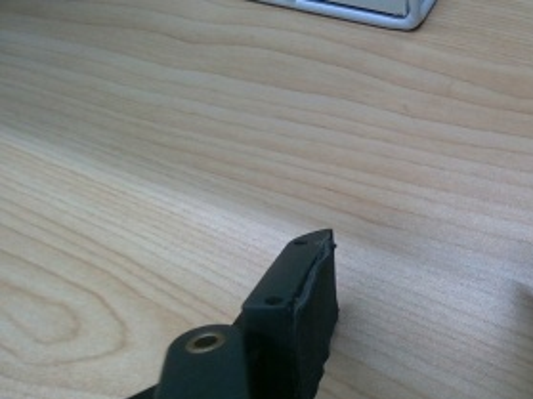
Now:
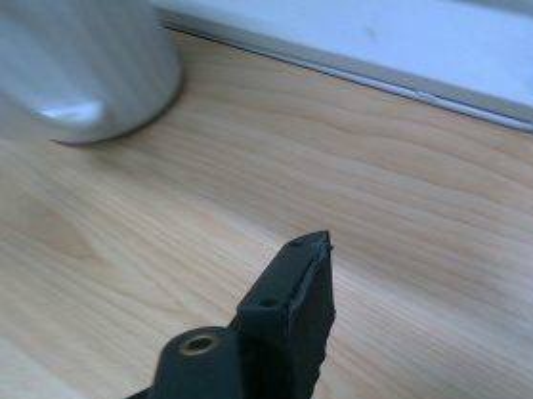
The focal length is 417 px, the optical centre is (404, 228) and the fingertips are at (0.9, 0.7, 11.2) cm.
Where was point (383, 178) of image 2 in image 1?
[226, 87]
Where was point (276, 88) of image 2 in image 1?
[104, 1]
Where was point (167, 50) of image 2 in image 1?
out of view
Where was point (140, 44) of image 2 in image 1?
out of view
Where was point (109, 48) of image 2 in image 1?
out of view
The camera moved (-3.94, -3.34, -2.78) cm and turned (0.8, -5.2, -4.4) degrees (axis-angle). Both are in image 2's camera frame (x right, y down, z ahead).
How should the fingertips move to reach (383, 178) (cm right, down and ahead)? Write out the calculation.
In image 1: (226, 87)
Lens distortion: small
Corrected for the turn = (226, 87) rotated by (-0.8, 5.2, 4.4) degrees = (280, 87)
Parallax in x = 280 − 383 = -103 px
Pixels from centre = 280 − 404 = -124 px
Depth = (focal length × move right − pixels from centre × move ahead) / parallax = (417 × (-3.94) − (-124) × (-2.78)) / (-103) = (-1642.98 − 344.72) / (-103) = -1987.7 / (-103) = 19.3 cm
Right of the camera = (x − centre x) × depth / focal length = (383 − 404) × 19.3 / 417 = -1.0 cm
Down from the camera = (y − centre y) × depth / focal length = (178 − 228) × 19.3 / 417 = -2.3 cm
Offset = (right, down, depth) − fingertips = (-1.0, -2.3, 19.3) − (0.9, 0.7, 11.2) = (-1.9, -3.0, 8.1) cm
Between the fingers? no
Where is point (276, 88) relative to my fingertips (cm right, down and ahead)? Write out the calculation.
In image 1: (104, 1)
Lens distortion: small
Corrected for the turn = (104, 1) rotated by (-0.8, 5.2, 4.4) degrees = (176, 1)
Parallax in x = 176 − 276 = -100 px
Pixels from centre = 176 − 404 = -228 px
Depth = (focal length × move right − pixels from centre × move ahead) / parallax = (417 × (-3.94) − (-228) × (-2.78)) / (-100) = (-1642.98 − 633.84) / (-100) = -2276.82 / (-100) = 22.8 cm
Right of the camera = (x − centre x) × depth / focal length = (276 − 404) × 22.8 / 417 = -7.0 cm
Down from the camera = (y − centre y) × depth / focal length = (88 − 228) × 22.8 / 417 = -7.7 cm
Offset = (right, down, depth) − fingertips = (-7.0, -7.7, 22.8) − (0.9, 0.7, 11.2) = (-7.9, -8.4, 11.6) cm
Between the fingers? no
